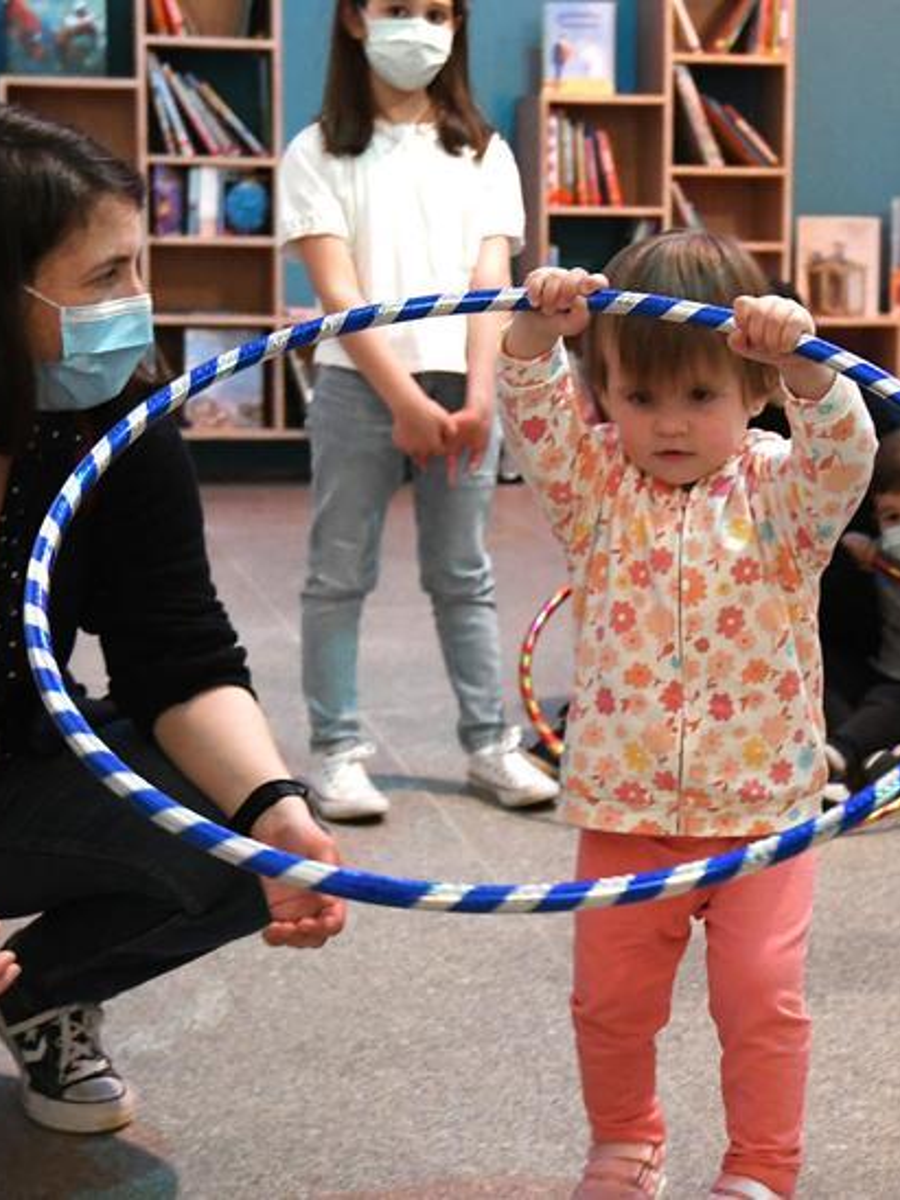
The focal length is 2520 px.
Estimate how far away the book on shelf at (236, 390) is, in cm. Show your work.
Opposite edges: (224, 328), (224, 433)
True span ≈ 33.3 cm
Apparent span = 433 − 328 = 105 px
Distance from the camera = focal length × true span ÷ apparent span = 2520 × 33.3 ÷ 105 = 799.2 cm
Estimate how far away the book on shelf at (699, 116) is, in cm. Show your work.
Opposite edges: (677, 65), (713, 168)
True span ≈ 35.2 cm
Apparent span = √((713 − 677)² + (168 − 65)²) = 109 px
Distance from the camera = focal length × true span ÷ apparent span = 2520 × 35.2 ÷ 109 = 813.8 cm
